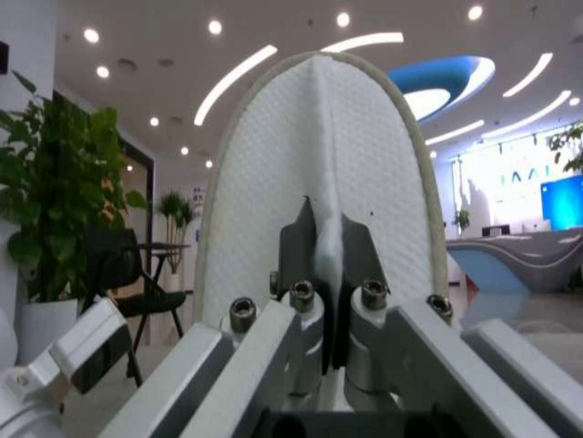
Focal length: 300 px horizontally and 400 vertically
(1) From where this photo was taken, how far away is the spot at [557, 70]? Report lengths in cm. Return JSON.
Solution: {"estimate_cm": 435.6}
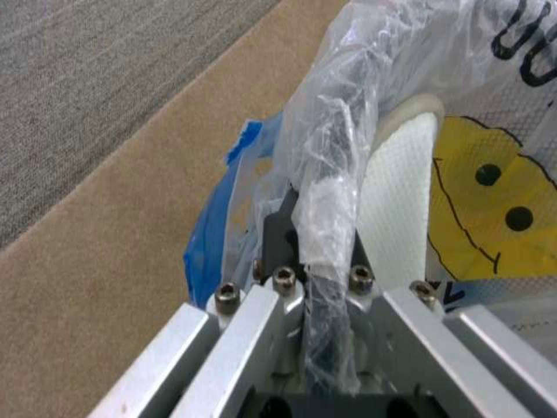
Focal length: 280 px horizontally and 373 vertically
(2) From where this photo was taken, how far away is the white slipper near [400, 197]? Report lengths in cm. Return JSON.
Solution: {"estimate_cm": 16.0}
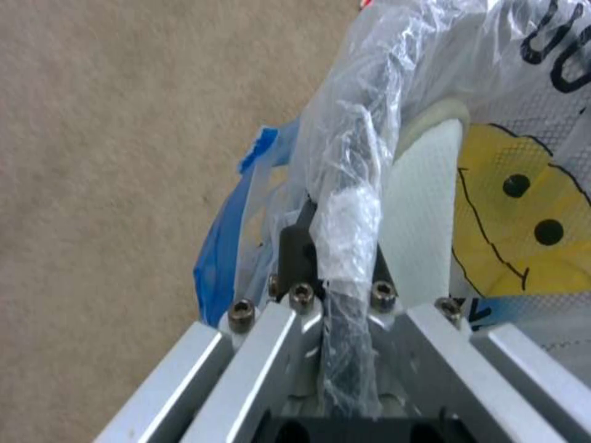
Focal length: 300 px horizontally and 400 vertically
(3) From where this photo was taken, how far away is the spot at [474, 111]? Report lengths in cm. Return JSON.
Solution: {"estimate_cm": 17.1}
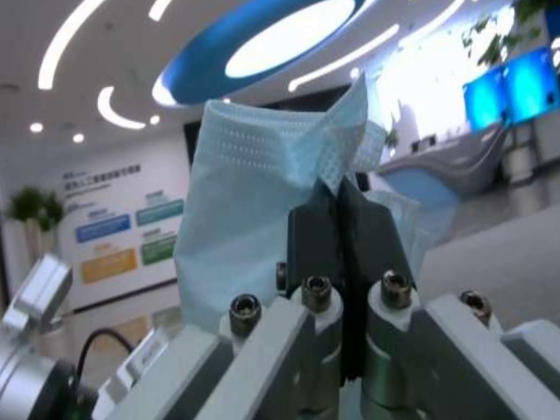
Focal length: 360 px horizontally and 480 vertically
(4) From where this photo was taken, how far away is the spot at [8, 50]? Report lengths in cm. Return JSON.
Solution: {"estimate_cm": 403.9}
